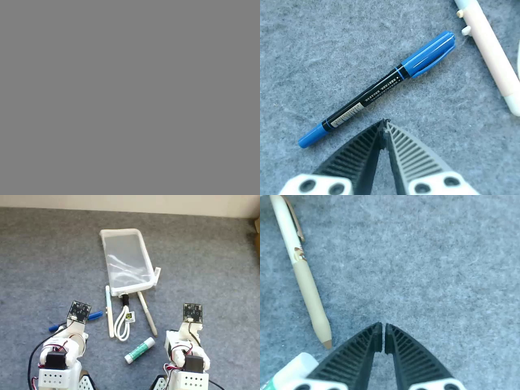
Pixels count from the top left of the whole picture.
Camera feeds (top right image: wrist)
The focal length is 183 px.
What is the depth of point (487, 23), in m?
0.127
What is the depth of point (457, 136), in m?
0.129
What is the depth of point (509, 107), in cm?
12.5
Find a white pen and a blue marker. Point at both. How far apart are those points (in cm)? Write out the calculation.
White pen: at (491, 48), depth ≈ 12.6 cm
Blue marker: at (382, 87), depth ≈ 13.3 cm
Difference in the image plane ≈ 7.9 cm
Depth difference = 13.3 − 12.6 = 0.7 cm
Straight-line distance = √(difference in the image plane² + depth difference²) = √(7.9² + 0.7²) = 7.9 cm
